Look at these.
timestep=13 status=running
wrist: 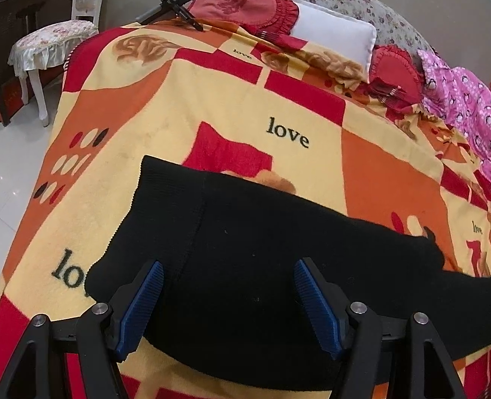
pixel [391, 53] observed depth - 64 cm
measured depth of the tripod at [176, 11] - 51 cm
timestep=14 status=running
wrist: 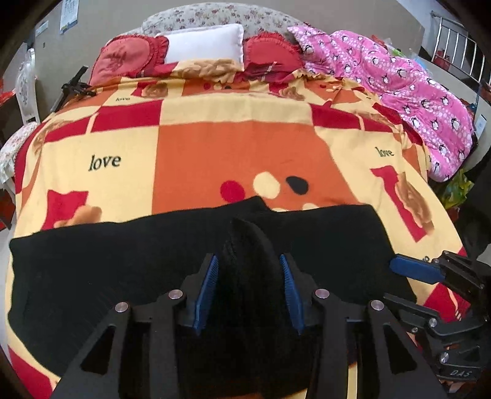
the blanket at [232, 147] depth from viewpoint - 23 cm
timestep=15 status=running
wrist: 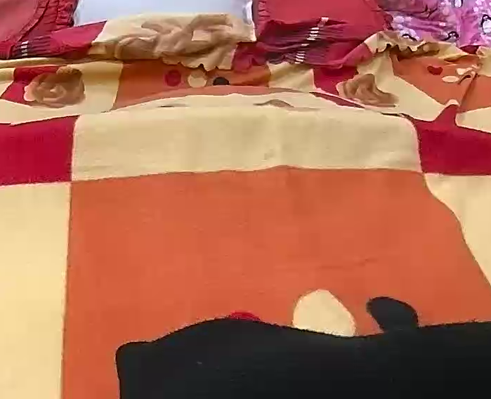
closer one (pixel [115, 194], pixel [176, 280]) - Pixel [176, 280]
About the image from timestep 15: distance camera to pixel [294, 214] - 25 cm
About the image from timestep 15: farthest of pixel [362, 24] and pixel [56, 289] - Pixel [362, 24]
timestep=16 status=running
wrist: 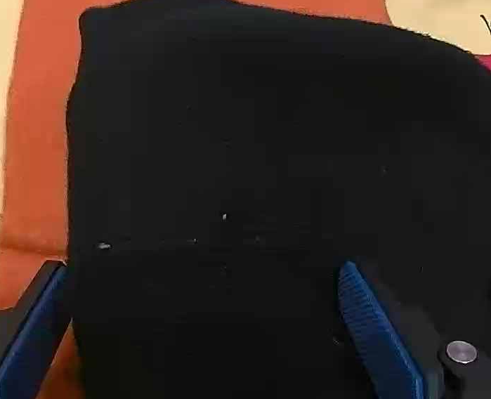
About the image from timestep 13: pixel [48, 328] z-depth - 5 cm
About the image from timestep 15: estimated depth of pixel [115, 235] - 23 cm
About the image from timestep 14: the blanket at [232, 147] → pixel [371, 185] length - 21 cm
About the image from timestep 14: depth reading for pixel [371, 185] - 25 cm
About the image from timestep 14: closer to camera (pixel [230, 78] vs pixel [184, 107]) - Pixel [184, 107]
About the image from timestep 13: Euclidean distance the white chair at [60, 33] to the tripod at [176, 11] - 64 cm
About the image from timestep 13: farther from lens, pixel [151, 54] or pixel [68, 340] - Pixel [151, 54]
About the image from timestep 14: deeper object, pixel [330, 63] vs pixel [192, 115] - Pixel [330, 63]
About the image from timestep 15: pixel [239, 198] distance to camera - 25 cm
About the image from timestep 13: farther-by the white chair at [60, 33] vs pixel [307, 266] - 48 cm
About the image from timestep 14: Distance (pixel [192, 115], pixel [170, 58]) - 55 cm
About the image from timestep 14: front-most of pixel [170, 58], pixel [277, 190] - Pixel [277, 190]
